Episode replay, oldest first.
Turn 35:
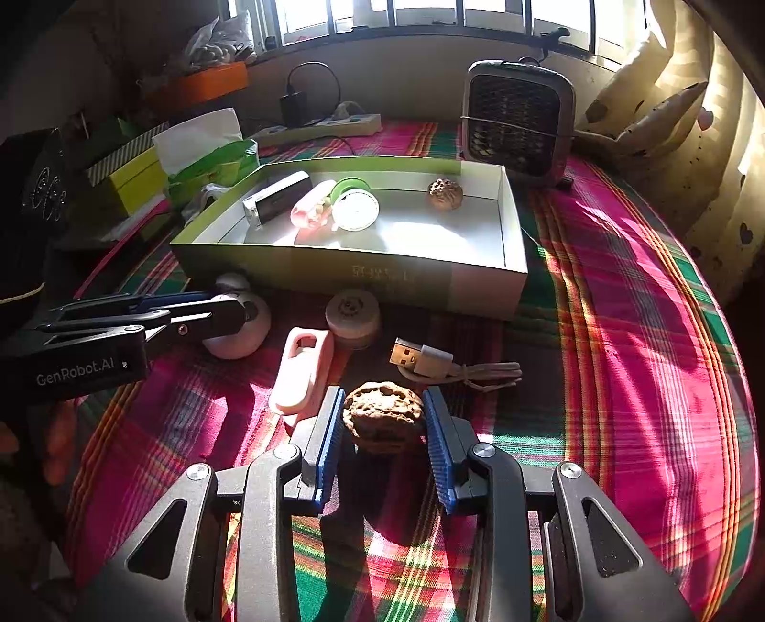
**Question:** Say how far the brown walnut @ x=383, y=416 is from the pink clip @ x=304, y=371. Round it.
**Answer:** 4cm or so.

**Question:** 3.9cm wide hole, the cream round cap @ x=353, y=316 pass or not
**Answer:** Yes.

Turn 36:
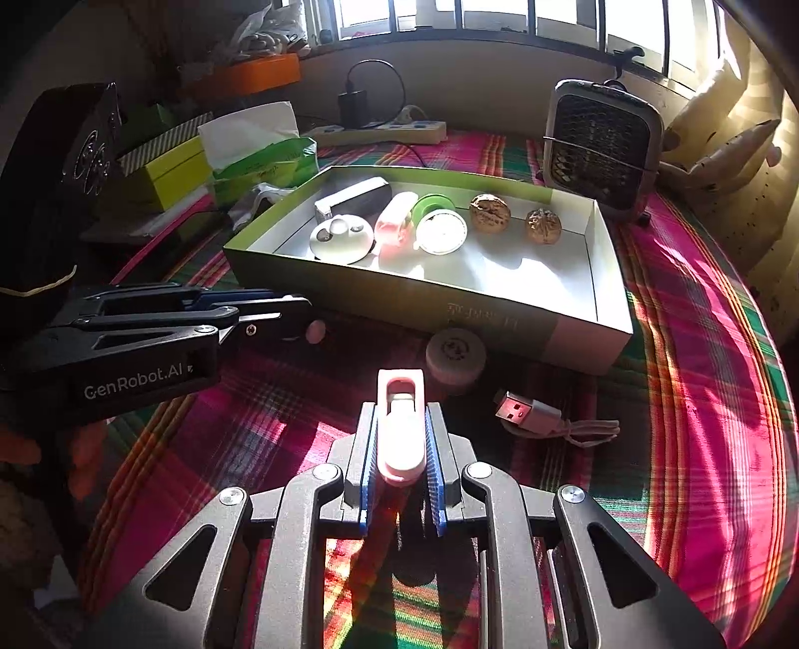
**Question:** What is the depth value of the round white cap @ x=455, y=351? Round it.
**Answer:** Looks like 13cm.

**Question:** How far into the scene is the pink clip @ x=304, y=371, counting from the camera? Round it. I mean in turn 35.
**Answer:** The camera is 12cm from the pink clip @ x=304, y=371.

